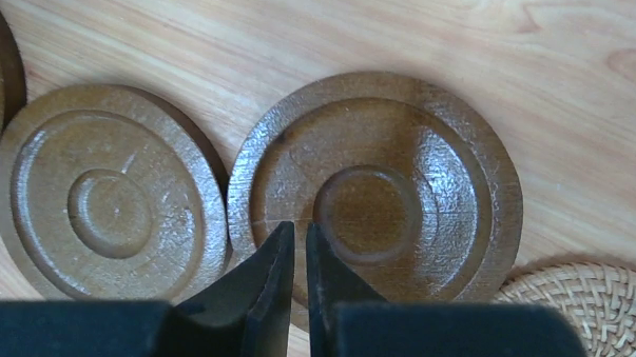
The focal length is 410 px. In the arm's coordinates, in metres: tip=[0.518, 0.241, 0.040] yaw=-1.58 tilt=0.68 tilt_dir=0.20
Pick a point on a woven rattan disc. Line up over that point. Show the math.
Woven rattan disc: at (610, 302)
Where the gripper would land: (306, 223)
Error right in the picture: about 0.116 m
Error up in the picture: about -0.028 m
Picture right, in the arm's axes = (cos(yaw), sin(yaw)) = (cos(-1.58), sin(-1.58)) = (-0.009, -1.000)
Picture up, in the arm's axes = (-sin(yaw), cos(yaw)) = (1.000, -0.009)
Move = error right * picture right + error up * picture up = 0.116 * (-0.009, -1.000) + (-0.028) * (1.000, -0.009) = (-0.029, -0.116) m
New position = tip + move = (0.518, 0.241) + (-0.029, -0.116) = (0.489, 0.125) m
Length of the move = sqrt((-0.029)^2 + (-0.116)^2) = 0.120 m
Lined up before the move (within 0.02 m)? 0.120 >= 0.02, so no
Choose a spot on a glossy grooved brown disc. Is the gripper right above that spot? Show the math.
Glossy grooved brown disc: at (378, 156)
Where the gripper would land: (306, 223)
Error right in the picture: about 0.027 m
Error up in the picture: about 0.027 m
Picture right, in the arm's axes = (cos(yaw), sin(yaw)) = (cos(-1.58), sin(-1.58)) = (-0.009, -1.000)
Picture up, in the arm's axes = (-sin(yaw), cos(yaw)) = (1.000, -0.009)
Move = error right * picture right + error up * picture up = 0.027 * (-0.009, -1.000) + 0.027 * (1.000, -0.009) = (0.027, -0.027) m
New position = tip + move = (0.518, 0.241) + (0.027, -0.027) = (0.545, 0.214) m
Length of the move = sqrt(0.027^2 + (-0.027)^2) = 0.038 m
Lined up (within 0.02 m)? 0.038 >= 0.02, so no
